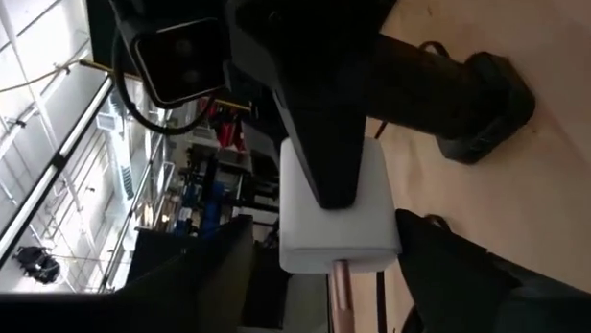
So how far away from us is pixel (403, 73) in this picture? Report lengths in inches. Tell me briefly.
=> Pixel (403, 73) lies at roughly 9.0 in from the camera.
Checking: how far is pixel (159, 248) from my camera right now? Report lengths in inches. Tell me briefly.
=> From the lens, pixel (159, 248) is about 122.6 in away.
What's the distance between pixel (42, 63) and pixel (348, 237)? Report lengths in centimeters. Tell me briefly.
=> distance from pixel (42, 63) to pixel (348, 237) is roughly 398.1 cm
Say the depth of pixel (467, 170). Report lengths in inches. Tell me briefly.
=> The distance between the lens and pixel (467, 170) is 11.2 in.
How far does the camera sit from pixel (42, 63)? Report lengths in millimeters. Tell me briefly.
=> Relative to the camera, pixel (42, 63) sits at a depth of 3017 mm.
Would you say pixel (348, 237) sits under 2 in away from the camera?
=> No
